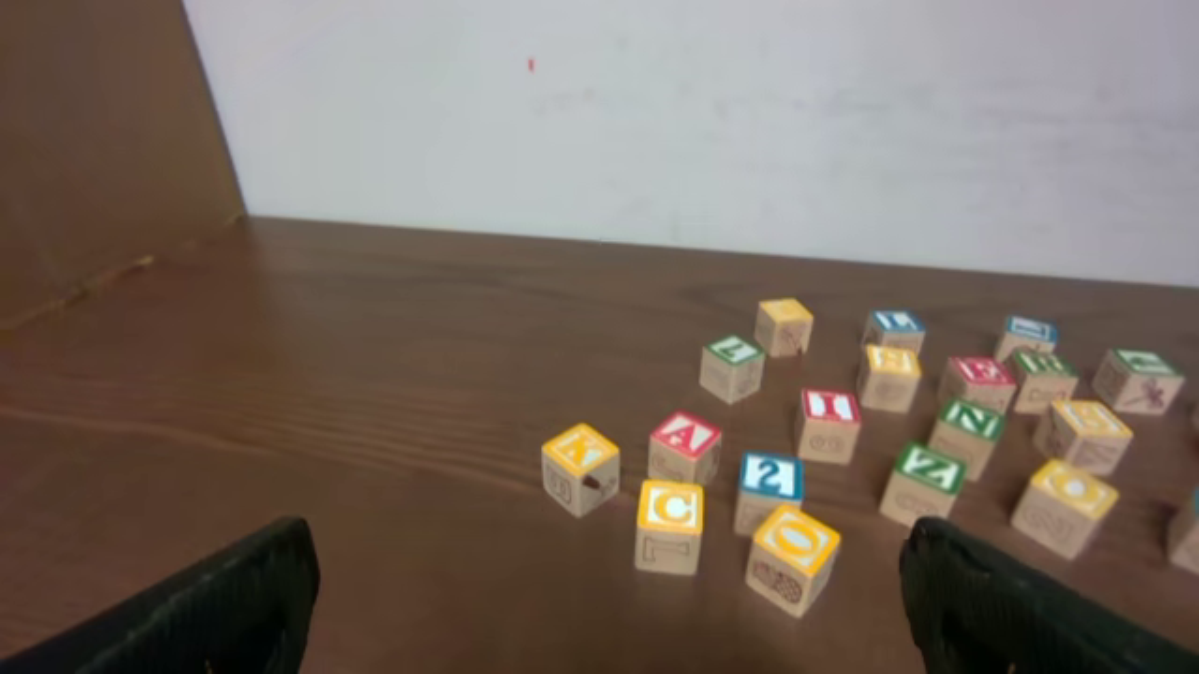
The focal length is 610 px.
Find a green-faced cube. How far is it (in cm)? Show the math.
Position in the image: (930, 474)
Opposite edges: (910, 524), (937, 452)
Size in pixels = sqrt((937 - 910)^2 + (524 - 452)^2) = 77 px
Physical size ≈ 3.9 cm
Distance from the camera = focal length * physical size / size in pixels = 610 * 3.9 / 77 = 30.9 cm
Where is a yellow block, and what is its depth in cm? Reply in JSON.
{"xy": [1068, 483], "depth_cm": 29.5}
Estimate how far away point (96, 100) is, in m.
0.53
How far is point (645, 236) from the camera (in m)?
0.62
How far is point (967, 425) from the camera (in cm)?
33.3
